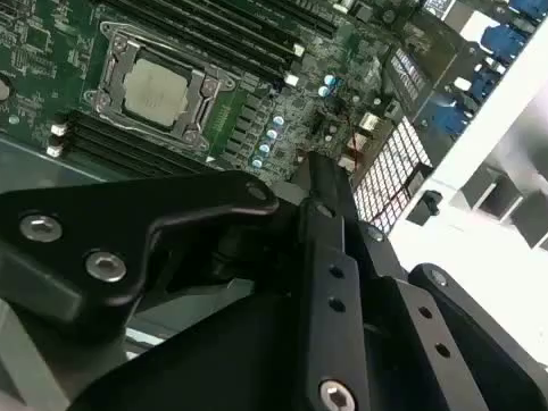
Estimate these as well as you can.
the point at 265,311 range from camera (inches):
3.4
distant one of the point at 99,44, the point at 445,409:
point at 99,44
range to the point at 382,237 (inches):
5.0
camera depth of the point at 130,106 (inches):
13.7
the point at 368,169 z distance from camera (inches):
12.8
